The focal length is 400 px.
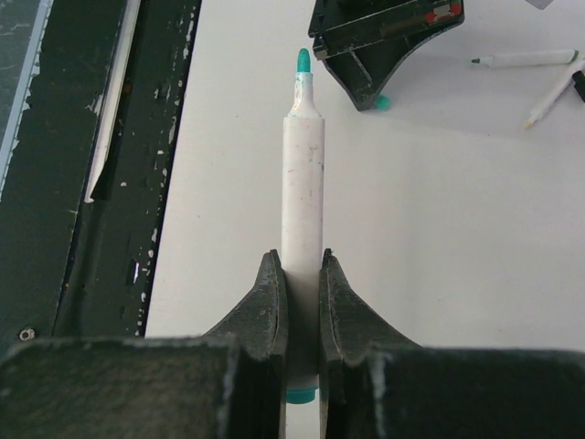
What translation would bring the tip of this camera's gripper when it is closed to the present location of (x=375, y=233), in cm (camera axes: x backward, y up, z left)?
(-18.0, 0.5, -6.4)

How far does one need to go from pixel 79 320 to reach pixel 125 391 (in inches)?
12.01

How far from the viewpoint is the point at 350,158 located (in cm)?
34.1

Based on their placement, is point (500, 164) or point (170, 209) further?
point (500, 164)

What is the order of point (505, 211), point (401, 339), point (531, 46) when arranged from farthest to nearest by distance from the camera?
point (531, 46) > point (505, 211) > point (401, 339)

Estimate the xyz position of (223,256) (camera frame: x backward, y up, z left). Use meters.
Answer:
(-0.316, -0.029, 0.054)

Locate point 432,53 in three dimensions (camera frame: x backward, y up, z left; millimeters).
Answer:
(-369, 159, -134)

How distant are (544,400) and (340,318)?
5.7 cm

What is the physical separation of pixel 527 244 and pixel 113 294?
346mm

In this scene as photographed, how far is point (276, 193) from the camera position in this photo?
0.329 metres

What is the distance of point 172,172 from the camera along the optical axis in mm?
327

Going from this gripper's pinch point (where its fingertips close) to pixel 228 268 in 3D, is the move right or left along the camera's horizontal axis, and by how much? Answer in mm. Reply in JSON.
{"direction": "left", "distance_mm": 55}

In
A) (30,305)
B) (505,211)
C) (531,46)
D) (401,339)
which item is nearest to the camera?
(401,339)

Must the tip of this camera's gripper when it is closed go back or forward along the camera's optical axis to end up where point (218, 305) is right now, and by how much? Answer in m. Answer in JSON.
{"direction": "forward", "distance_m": 0.158}

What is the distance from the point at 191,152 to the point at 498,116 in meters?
0.282

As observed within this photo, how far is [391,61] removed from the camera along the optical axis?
0.956 feet

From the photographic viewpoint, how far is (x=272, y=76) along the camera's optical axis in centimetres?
35.1

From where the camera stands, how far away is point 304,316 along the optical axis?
116 millimetres

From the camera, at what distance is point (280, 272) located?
120 mm

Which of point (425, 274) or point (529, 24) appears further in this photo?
point (529, 24)

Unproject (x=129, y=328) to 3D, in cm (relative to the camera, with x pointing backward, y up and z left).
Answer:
(-29.8, -8.1, 12.1)

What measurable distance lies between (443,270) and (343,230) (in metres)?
0.092

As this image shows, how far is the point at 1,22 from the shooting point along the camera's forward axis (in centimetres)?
33.7

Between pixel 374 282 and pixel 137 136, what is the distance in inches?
8.97

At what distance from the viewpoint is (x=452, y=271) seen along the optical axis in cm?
32.8

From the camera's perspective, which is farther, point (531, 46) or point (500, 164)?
point (531, 46)

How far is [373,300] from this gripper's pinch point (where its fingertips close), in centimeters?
18.5
